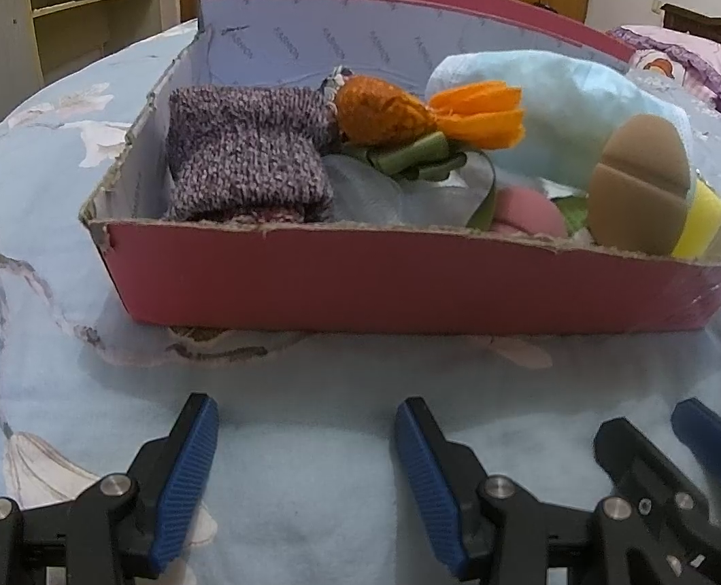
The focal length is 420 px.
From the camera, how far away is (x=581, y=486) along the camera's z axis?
107mm

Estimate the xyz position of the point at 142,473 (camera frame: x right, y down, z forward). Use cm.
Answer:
(-4.5, 3.9, 7.3)

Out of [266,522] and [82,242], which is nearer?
[266,522]

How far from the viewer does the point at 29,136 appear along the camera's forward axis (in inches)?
7.72

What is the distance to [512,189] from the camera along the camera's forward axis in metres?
0.144

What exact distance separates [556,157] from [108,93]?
292 millimetres

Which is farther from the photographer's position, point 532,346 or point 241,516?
point 532,346

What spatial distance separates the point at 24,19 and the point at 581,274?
1.395 metres

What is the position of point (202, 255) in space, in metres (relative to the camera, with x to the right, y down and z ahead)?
(-0.042, -0.010, 0.105)

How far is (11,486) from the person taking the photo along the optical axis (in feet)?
0.248

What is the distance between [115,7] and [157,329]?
228.3cm

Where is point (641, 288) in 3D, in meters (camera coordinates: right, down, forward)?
(0.104, -0.002, 0.128)

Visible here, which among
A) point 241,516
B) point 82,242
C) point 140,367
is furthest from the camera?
point 82,242

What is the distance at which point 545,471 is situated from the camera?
0.361 feet

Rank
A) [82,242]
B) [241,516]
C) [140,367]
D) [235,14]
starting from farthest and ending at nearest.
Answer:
1. [235,14]
2. [82,242]
3. [140,367]
4. [241,516]

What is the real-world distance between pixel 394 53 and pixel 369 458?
21.7 cm

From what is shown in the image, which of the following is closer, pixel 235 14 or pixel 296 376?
pixel 296 376

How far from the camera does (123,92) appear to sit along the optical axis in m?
0.241

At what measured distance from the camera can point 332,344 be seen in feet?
0.435

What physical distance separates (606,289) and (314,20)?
19.7 centimetres

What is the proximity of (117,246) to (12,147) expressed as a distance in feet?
0.652

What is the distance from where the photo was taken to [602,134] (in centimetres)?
14.1

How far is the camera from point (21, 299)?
11.6 centimetres
